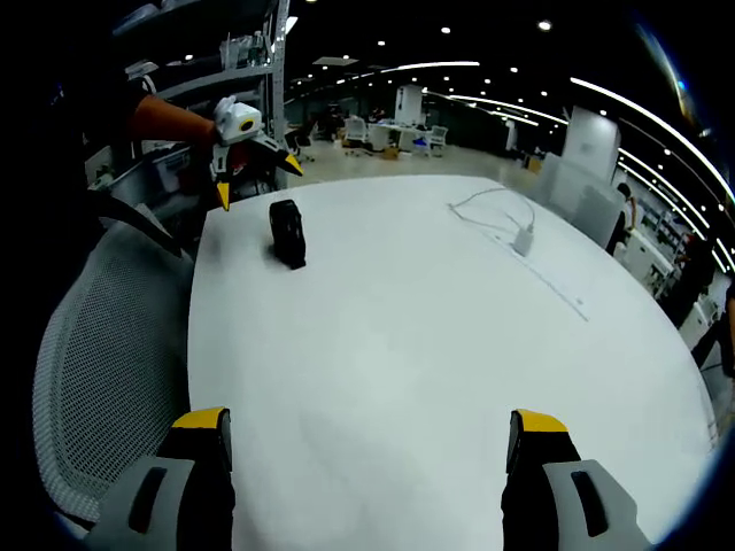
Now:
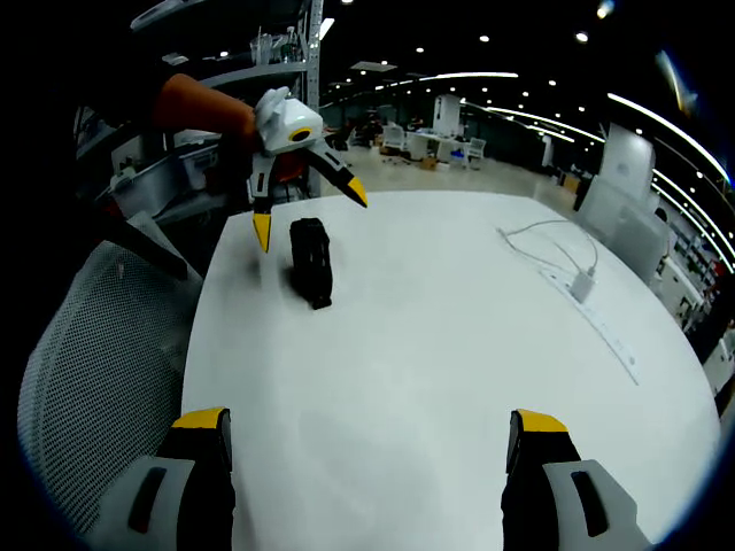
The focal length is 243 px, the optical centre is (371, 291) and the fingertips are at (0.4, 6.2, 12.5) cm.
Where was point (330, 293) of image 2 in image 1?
[304, 256]
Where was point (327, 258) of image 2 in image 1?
[300, 228]
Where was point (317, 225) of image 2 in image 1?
[291, 204]
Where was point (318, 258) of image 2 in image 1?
[294, 228]
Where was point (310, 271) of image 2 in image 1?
[288, 242]
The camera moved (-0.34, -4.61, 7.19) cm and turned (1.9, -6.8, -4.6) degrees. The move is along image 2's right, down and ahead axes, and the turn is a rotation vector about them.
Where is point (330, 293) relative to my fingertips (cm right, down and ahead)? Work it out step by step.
Same point in image 1: (304, 256)
Lens distortion: small
Without the rotation = (304, 256) rotated by (-1.9, 6.8, 4.6) degrees = (337, 261)
Parallax in y = 261 - 293 = -32 px
Pixels from centre = 261 - 291 = -30 px
Depth = (focal length × move down - pixels from centre × move ahead) / parallax = (243 × (-4.61) - (-30) × 7.19) / (-32) = (-1120.23 - (-215.7)) / (-32) = -904.53 / (-32) = 28.3 cm
Right of the camera = (x - centre x) × depth / focal length = (330 - 371) × 28.3 / 243 = -4.8 cm
Down from the camera = (y - centre y) × depth / focal length = (293 - 291) × 28.3 / 243 = 0.2 cm
Offset = (right, down, depth) - fingertips = (-4.8, 0.2, 28.3) - (0.4, 6.2, 12.5) = (-5.2, -6.0, 15.8) cm
If I closed now, would that point be between the fingertips? no
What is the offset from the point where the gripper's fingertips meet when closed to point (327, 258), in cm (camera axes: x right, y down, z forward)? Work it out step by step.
Same point in image 1: (300, 228)
Lens distortion: too large to triangulate
Depth ≈ 29.5 cm
Right of the camera = (x - centre x) × depth / focal length = (327 - 371) × 29.5 / 243 = -5.3 cm
Down from the camera = (y - centre y) × depth / focal length = (258 - 291) × 29.5 / 243 = -4.0 cm
Offset = (right, down, depth) - fingertips = (-5.3, -4.0, 29.5) - (0.4, 6.2, 12.5) = (-5.7, -10.2, 17.0) cm
If I closed now, would that point be between the fingertips? no
